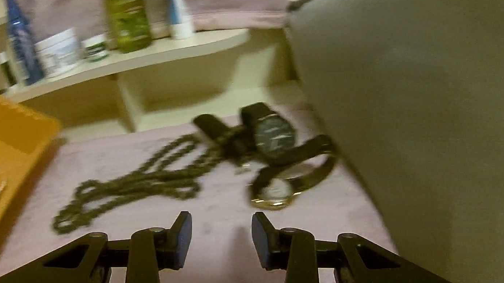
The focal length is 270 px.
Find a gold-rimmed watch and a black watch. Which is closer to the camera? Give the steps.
Gold-rimmed watch: at (271, 192), depth: about 21.1 cm
Black watch: at (273, 135), depth: about 24.6 cm
Comparison: 21.1 < 24.6
Closer: gold-rimmed watch
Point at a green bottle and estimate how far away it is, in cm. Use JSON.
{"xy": [130, 29], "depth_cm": 29.9}
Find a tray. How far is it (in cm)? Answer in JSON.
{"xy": [15, 133], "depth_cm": 31.4}
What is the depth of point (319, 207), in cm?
19.8
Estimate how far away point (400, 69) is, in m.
0.149
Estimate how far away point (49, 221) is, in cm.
22.7
